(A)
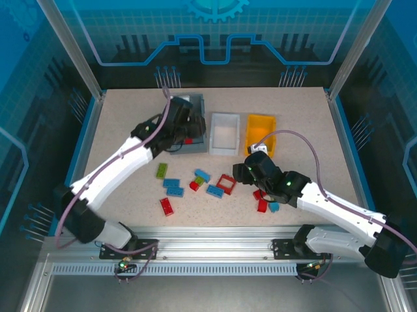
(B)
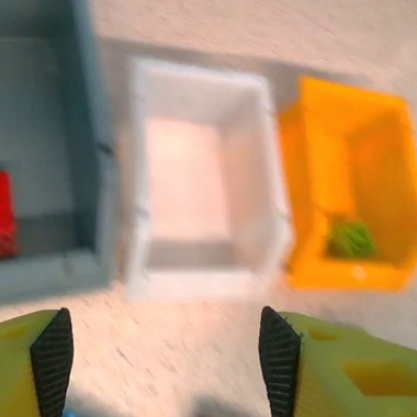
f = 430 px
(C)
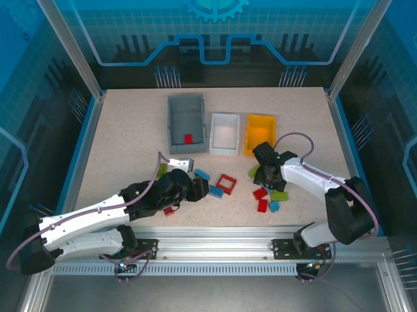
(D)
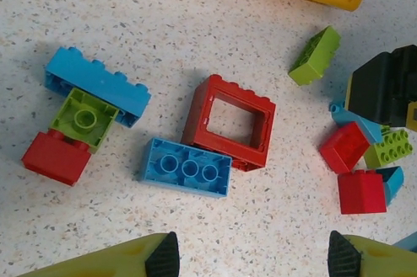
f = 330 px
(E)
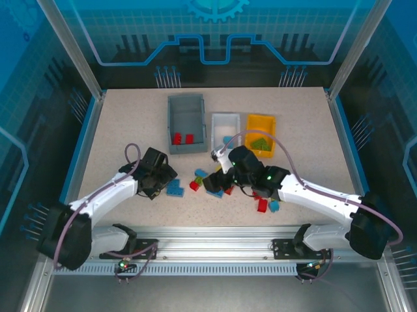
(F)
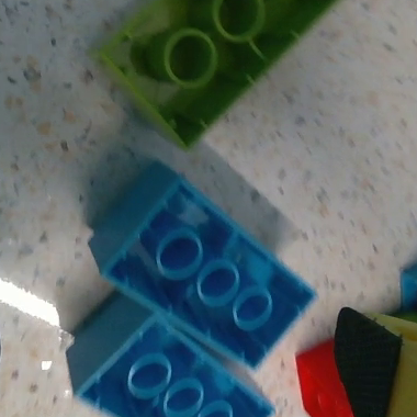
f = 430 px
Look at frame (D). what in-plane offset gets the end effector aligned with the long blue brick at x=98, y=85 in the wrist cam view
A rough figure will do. 10cm left and 0cm up
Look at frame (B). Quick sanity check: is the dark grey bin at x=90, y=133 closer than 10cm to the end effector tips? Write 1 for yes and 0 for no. 0
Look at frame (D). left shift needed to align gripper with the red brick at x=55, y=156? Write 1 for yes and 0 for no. 1
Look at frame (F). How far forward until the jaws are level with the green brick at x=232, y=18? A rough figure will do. 5cm
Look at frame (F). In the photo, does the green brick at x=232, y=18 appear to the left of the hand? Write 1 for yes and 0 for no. 0
